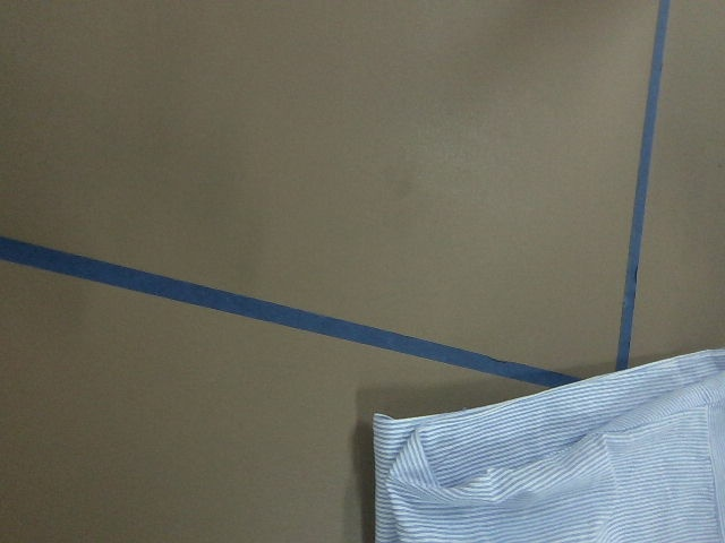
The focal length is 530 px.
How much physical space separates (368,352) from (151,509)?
5.05 inches

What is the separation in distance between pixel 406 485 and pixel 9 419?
0.185m

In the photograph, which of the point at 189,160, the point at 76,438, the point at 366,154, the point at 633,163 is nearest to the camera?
the point at 76,438

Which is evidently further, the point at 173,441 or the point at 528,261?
the point at 528,261

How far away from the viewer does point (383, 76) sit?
306mm

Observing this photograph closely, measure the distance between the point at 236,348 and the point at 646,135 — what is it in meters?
0.319

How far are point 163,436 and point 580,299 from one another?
259 mm

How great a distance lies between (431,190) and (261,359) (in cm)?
13.7

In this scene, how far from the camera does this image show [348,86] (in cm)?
29.8

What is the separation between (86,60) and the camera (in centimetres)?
25.1

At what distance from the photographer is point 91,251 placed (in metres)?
0.245

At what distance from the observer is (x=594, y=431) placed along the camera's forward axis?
1.016 ft

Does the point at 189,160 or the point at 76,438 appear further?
the point at 189,160

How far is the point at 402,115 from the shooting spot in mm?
308

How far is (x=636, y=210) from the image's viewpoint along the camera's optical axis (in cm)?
36.4

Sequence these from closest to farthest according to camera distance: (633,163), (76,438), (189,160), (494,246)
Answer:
(76,438) → (189,160) → (494,246) → (633,163)

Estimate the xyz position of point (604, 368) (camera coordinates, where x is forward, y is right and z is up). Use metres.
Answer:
(0.341, 0.156, -0.061)

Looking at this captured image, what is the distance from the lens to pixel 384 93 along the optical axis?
0.305 metres

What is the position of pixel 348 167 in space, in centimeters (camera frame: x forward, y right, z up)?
(29.3, -0.8, 5.9)

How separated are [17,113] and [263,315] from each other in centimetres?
14.6

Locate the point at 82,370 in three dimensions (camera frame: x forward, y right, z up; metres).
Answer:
(0.239, -0.127, -0.044)

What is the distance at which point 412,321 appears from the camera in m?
0.298
